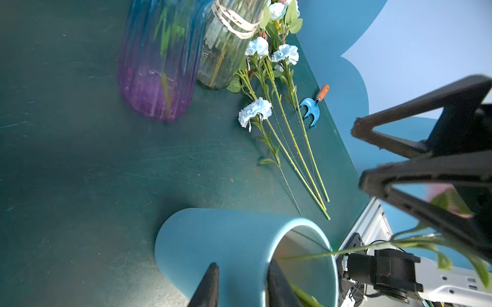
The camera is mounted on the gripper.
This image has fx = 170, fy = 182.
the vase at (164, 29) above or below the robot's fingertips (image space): Above.
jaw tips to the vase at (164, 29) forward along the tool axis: 13.4cm.
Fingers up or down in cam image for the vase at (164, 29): Up.
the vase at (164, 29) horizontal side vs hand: Left.
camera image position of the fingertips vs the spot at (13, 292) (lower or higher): Higher.
